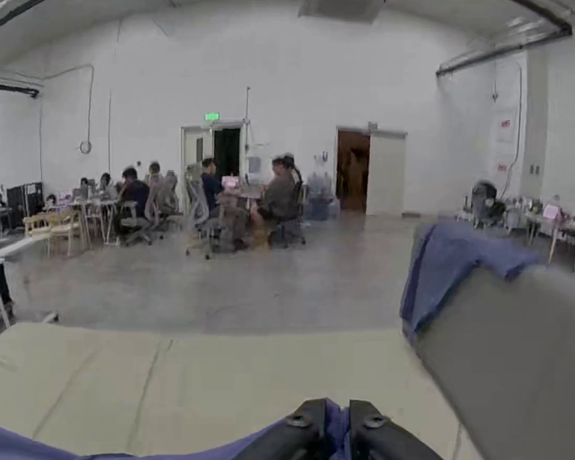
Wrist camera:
1. Can you tell me whether the spot at (x=292, y=111) or the spot at (x=105, y=199) is closer to the camera?
the spot at (x=105, y=199)
2. Work out how far the spot at (x=325, y=169) is from the camera's viewpoint.
roughly 22.3 ft
3. What's the camera's distance to the spot at (x=430, y=22)?
roughly 19.5 ft
4. Report the depth value at the spot at (x=433, y=15).
roughly 18.7 ft
